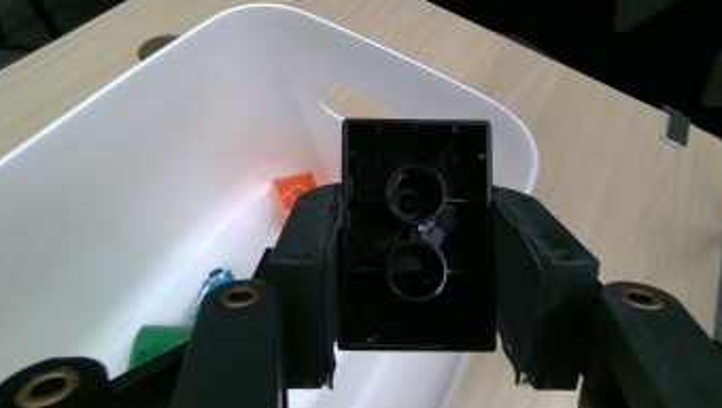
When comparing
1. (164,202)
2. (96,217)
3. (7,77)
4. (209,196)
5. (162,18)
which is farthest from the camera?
(162,18)

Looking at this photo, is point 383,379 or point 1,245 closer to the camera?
point 1,245

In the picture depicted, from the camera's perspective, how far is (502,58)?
49.1 centimetres

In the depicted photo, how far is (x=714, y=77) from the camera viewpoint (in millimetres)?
147

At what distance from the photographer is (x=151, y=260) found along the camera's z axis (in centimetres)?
28.8

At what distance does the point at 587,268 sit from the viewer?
0.063 m

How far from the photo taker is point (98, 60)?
0.421 meters

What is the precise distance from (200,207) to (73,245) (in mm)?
91

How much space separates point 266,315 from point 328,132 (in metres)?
0.254

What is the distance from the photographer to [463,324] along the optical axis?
0.088 meters

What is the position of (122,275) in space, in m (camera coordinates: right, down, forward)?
(-0.138, 0.041, 0.269)

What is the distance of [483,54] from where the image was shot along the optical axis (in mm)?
490

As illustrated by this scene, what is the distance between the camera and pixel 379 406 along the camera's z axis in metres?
0.276

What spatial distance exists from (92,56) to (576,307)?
47.4cm

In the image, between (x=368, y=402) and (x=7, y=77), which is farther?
(x=7, y=77)

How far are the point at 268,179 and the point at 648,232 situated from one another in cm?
31.8

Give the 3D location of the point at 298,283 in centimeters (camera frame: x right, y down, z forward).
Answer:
(-0.9, 1.2, 6.8)

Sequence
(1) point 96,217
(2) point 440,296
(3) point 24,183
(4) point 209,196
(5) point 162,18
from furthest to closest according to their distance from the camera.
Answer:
(5) point 162,18, (4) point 209,196, (1) point 96,217, (3) point 24,183, (2) point 440,296

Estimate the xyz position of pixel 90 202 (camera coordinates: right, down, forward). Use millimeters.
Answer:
(-130, -1, 225)

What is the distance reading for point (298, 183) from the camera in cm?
33.7

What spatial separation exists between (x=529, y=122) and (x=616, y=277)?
166 millimetres

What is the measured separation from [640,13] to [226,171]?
0.248 meters

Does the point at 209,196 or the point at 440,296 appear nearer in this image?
the point at 440,296
